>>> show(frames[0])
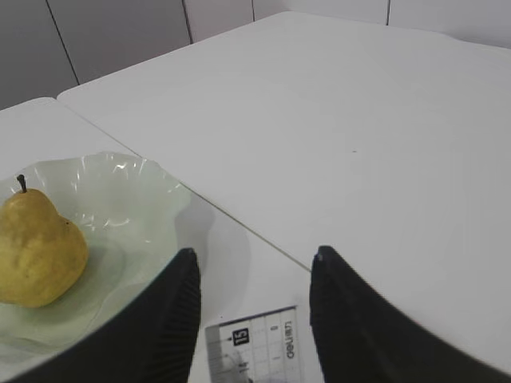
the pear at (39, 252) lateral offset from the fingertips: Left by 155 millimeters.
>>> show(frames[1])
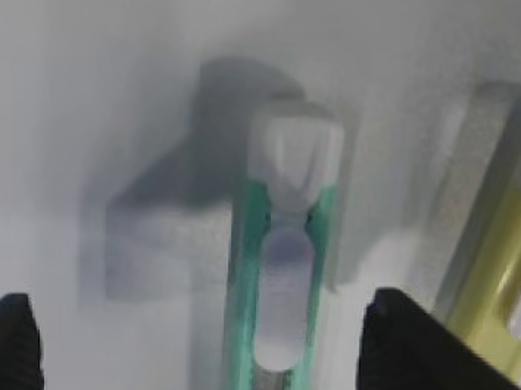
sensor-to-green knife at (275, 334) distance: 127 millimeters.
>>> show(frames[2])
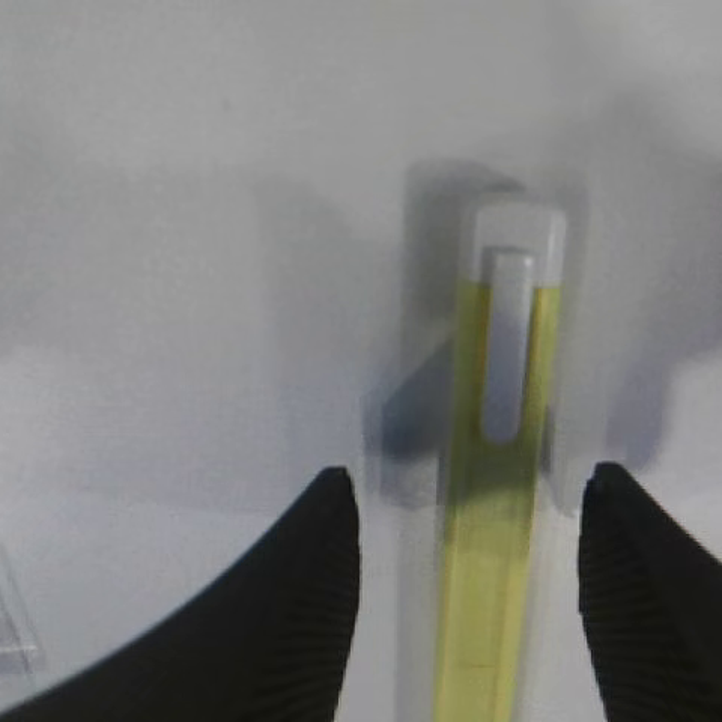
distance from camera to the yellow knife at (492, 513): 124 millimeters.
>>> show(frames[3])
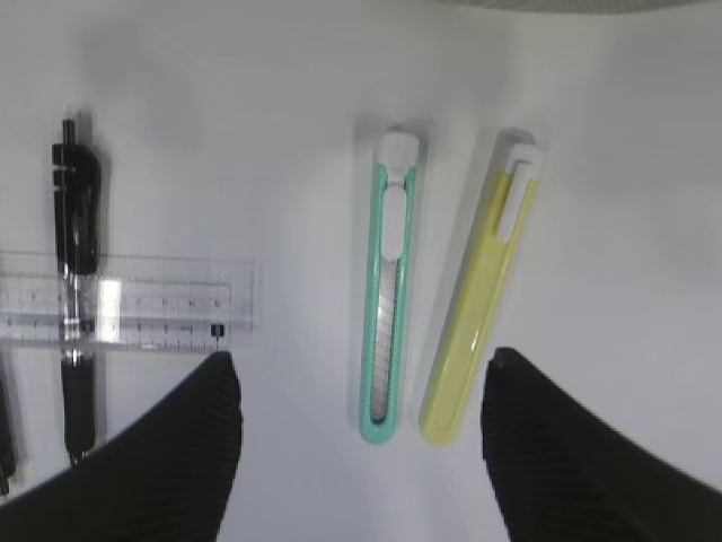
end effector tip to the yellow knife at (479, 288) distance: 111 millimeters.
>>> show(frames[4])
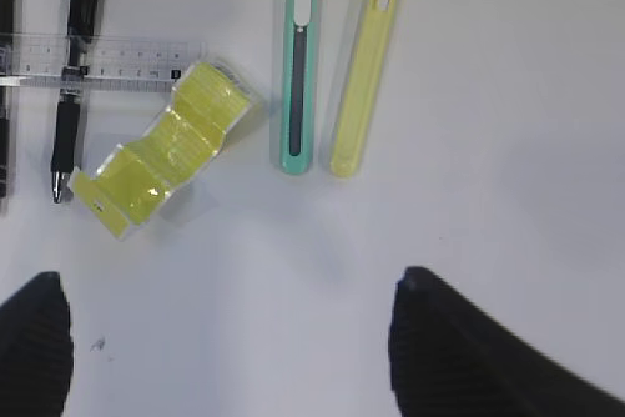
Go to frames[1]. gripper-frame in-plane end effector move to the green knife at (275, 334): Right by 14 millimeters and down by 7 millimeters.
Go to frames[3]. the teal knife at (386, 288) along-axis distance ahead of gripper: 99 millimeters.
